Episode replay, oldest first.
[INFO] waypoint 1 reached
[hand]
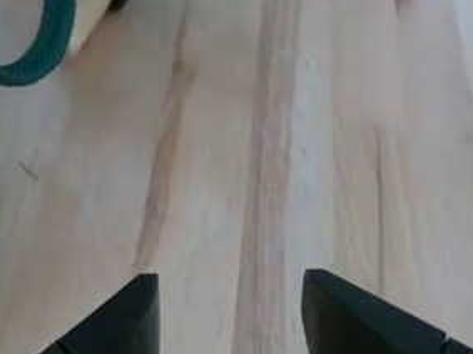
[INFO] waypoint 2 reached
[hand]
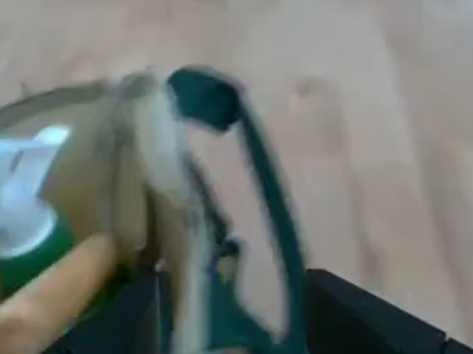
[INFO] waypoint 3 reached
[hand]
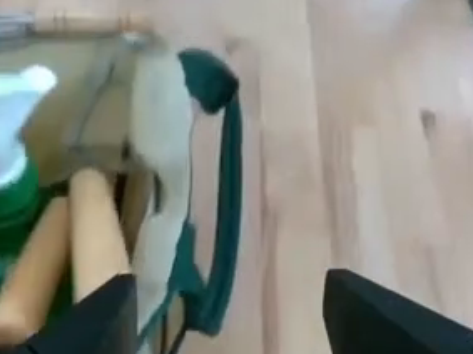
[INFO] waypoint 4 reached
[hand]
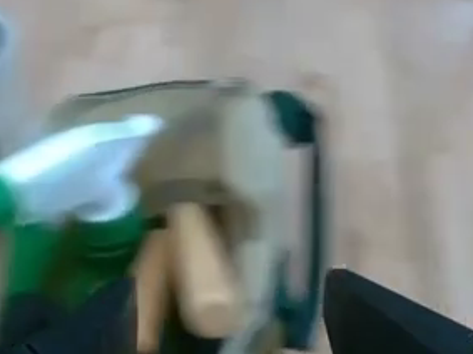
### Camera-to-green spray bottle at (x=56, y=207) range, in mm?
195 mm

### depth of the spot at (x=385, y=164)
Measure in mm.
439 mm

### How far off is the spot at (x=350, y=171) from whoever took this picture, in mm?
428 mm

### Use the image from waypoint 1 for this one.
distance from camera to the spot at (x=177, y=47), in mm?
303 mm

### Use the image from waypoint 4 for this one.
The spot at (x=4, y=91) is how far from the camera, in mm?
362 mm

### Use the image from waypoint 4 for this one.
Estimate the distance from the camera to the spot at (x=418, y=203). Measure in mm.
418 mm

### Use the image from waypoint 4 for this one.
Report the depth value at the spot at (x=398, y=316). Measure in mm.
84 mm

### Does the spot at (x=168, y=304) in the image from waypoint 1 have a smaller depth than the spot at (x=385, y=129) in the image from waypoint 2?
Yes

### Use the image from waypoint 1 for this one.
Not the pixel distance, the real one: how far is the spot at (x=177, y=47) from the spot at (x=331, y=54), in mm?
97 mm

